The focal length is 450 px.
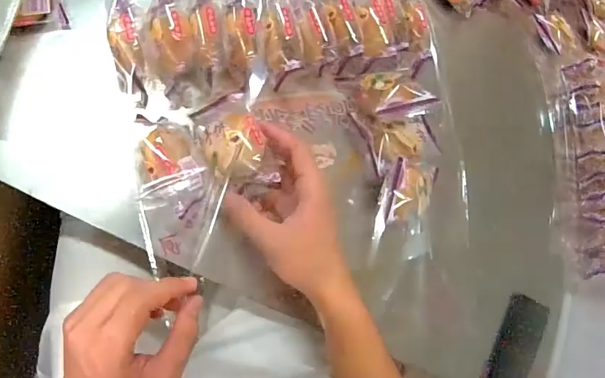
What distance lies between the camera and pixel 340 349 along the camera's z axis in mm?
355

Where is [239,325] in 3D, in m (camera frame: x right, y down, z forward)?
(-0.065, 0.144, 0.458)

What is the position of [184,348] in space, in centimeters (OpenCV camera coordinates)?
(-7.7, 10.6, 27.9)

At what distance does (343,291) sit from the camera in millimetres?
353

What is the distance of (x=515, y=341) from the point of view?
0.545 meters

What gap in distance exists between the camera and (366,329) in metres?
0.350

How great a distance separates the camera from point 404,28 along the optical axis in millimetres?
444

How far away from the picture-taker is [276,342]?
17.52 inches

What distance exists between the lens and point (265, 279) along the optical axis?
0.416m

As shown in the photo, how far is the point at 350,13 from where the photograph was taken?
412 mm

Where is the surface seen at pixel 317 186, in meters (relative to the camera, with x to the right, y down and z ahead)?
(0.012, -0.002, 0.364)

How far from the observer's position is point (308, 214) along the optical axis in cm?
36.0
